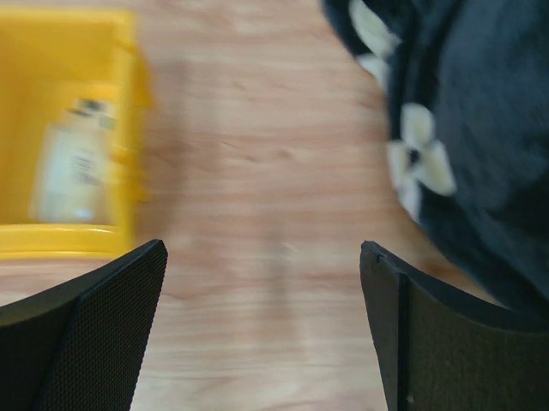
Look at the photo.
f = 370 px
Question: Looking at this photo, would you say the yellow three-compartment tray at column 123, row 240 is nearer to the camera than the black flowered blanket at column 534, row 128? Yes or no?
Answer: No

Question: Could you estimate how far the spot at pixel column 245, row 73 is from the camera?
Answer: 35.6 cm

Question: Checking: how far is the spot at pixel column 189, row 358 from my camera right now?
Answer: 27.4 cm

Question: checking depth order, the spot at pixel column 58, row 153 or the spot at pixel column 486, row 107 nearer the camera?
Answer: The spot at pixel column 486, row 107

